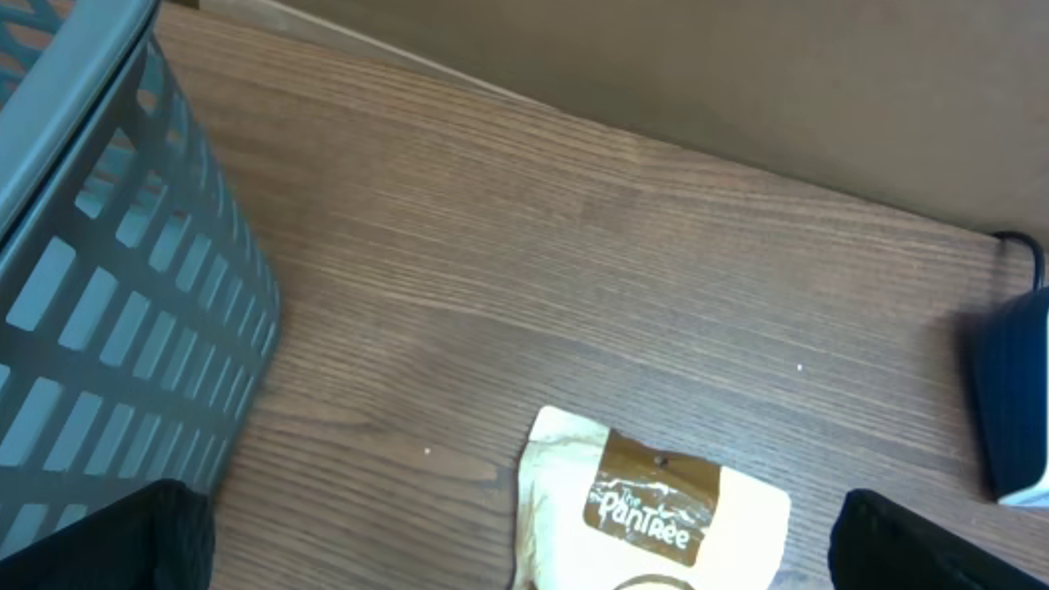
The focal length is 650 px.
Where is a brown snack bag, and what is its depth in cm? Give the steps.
Position in the image: (653, 529)
Endpoints: (517, 526), (777, 562)
Apparent size = sqrt((777 - 517)^2 + (562 - 526)^2) = 262 px
Physical size ≈ 14.8 cm
Depth = focal length * physical size / apparent size = 650 * 14.8 / 262 = 36.7 cm
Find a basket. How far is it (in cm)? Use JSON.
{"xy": [76, 288], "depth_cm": 18.6}
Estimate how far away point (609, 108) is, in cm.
49.5
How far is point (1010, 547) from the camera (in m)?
0.377
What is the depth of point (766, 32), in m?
0.380
